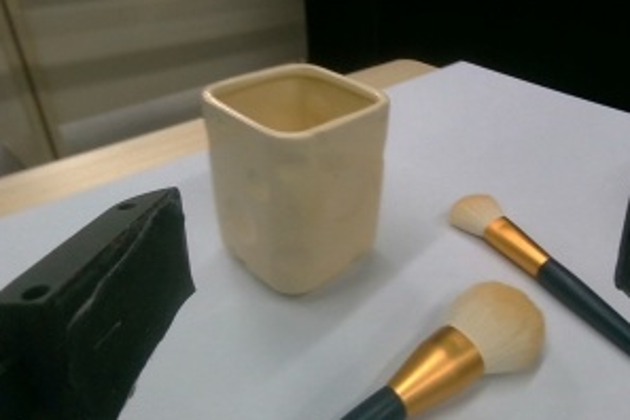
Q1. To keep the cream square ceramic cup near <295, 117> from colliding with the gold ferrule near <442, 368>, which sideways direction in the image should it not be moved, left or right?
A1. right

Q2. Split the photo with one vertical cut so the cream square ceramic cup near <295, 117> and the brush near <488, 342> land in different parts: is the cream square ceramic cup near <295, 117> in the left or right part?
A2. left

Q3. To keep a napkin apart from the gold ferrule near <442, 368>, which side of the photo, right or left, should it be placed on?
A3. left

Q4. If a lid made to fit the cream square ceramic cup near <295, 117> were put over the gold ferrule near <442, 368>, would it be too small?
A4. no

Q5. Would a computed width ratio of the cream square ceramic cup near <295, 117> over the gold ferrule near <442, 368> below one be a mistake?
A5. yes

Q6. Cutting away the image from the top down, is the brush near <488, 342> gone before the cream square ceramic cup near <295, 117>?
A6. no

